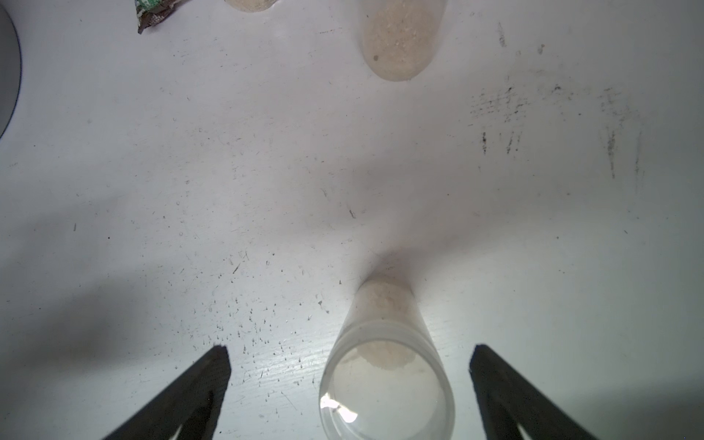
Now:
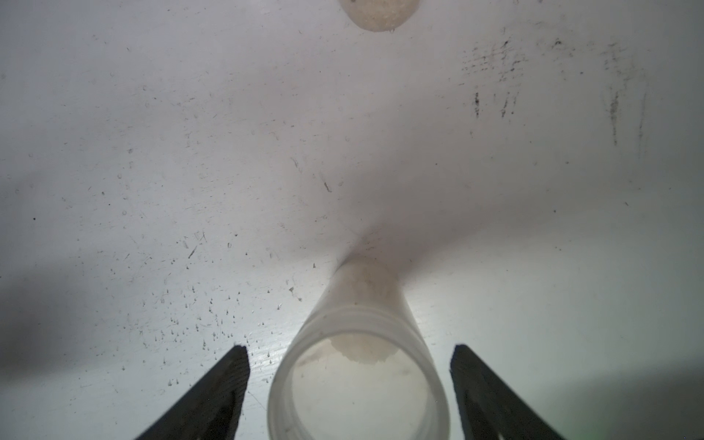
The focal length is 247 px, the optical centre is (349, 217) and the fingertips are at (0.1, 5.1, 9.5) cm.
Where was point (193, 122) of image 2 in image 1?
[239, 158]
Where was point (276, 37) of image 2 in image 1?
[309, 87]
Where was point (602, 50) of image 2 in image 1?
[598, 94]
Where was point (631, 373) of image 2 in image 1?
[635, 391]
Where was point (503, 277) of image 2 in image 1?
[511, 296]
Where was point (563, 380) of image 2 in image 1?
[568, 394]
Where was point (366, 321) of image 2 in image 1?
[390, 332]
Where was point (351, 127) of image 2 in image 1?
[372, 163]
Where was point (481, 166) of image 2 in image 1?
[489, 196]
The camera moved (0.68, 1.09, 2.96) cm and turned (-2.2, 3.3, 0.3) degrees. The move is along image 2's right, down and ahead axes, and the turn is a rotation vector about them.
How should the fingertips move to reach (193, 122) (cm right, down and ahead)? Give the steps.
In image 1: (239, 158)
Lens distortion: small
Corrected for the turn = (239, 158) rotated by (2.2, -3.3, -0.3) degrees = (220, 147)
Parallax in x = 220 − 193 = 27 px
Pixels from centre = 220 − 349 = -129 px
Depth = (focal length × move right − pixels from centre × move ahead) / parallax = (247 × 0.68 − (-129) × 2.96) / 27 = (167.96 − (-381.84)) / 27 = 549.8 / 27 = 20.4 cm
Right of the camera ≈ -13.0 cm
Down from the camera ≈ -7.3 cm
From the fingertips = (right, down, depth) − fingertips = (-13.0, -7.3, 20.4) − (0.1, 5.1, 9.5) = (-13.1, -12.4, 10.9) cm
Is that point where the fingertips would close? no
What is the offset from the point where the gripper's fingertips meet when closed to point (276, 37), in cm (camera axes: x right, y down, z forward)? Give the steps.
In image 1: (309, 87)
Lens distortion: small
Corrected for the turn = (309, 87) rotated by (2.2, -3.3, -0.3) degrees = (292, 73)
Parallax in y = 73 − 37 = 36 px
Pixels from centre = 73 − 217 = -144 px
Depth = (focal length × move down − pixels from centre × move ahead) / parallax = (247 × 1.09 − (-144) × 2.96) / 36 = (269.23 − (-426.24)) / 36 = 695.47 / 36 = 19.3 cm
Right of the camera ≈ -5.8 cm
Down from the camera ≈ -13.1 cm
From the fingertips = (right, down, depth) − fingertips = (-5.8, -13.1, 19.3) − (0.1, 5.1, 9.5) = (-5.9, -18.2, 9.8) cm
Is that point where the fingertips would close? no
